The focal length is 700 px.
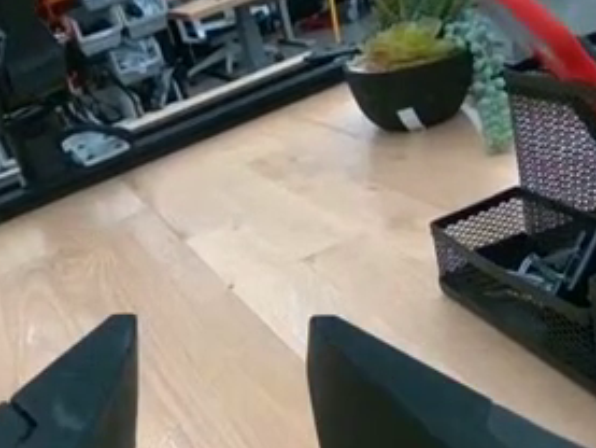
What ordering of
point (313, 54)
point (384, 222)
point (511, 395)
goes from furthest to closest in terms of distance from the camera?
point (313, 54) > point (384, 222) > point (511, 395)

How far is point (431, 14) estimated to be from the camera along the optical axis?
0.607m

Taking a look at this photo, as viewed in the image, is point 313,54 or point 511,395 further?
point 313,54

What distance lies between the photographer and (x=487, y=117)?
1.868ft

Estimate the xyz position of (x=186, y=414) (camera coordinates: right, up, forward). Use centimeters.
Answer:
(-5.6, -9.5, 34.2)

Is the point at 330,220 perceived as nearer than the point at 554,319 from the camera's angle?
No

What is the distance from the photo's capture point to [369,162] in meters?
0.590

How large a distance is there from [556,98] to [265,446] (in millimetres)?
206

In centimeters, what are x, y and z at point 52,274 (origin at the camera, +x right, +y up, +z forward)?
(-19.4, -4.0, 52.9)

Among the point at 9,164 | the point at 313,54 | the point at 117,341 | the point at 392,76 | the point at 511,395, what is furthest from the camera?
the point at 313,54

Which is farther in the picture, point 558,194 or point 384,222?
point 384,222

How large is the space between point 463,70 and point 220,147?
24.1 cm

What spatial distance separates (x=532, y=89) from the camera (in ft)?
1.162

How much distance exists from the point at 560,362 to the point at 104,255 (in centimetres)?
34.3

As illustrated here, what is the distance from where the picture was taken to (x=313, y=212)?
1.740ft

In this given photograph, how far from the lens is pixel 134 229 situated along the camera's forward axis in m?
0.574

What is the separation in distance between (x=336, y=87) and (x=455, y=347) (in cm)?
49.5

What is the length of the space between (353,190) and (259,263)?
0.113 m

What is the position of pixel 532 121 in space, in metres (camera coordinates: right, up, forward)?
(0.111, 0.050, 0.370)

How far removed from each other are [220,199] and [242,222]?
0.058 meters

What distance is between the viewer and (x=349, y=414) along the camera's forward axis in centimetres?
9.1

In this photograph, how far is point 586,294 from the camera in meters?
0.328

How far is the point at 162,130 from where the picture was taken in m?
0.755
